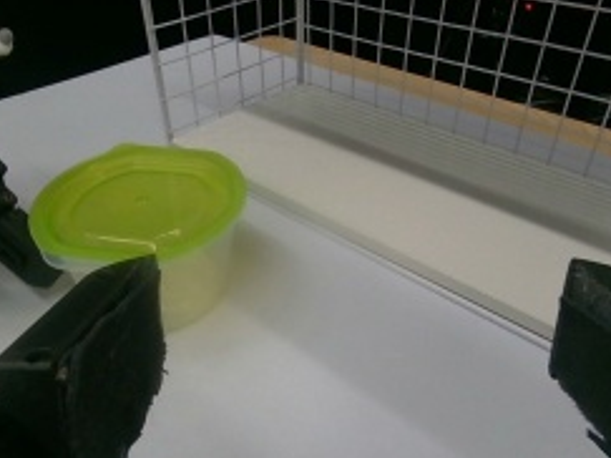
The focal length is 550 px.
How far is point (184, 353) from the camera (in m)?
0.274
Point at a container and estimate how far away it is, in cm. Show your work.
Pixel: (149, 200)
Edge pixels: (68, 172), (229, 261)
Size in the image = √((229 - 68)² + (261 - 172)²) = 184 px
Physical size ≈ 9.8 cm
Depth = focal length · physical size / size in the image = 550 · 9.8 / 184 = 29.3 cm
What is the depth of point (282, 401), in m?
0.251
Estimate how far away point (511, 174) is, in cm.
37.9
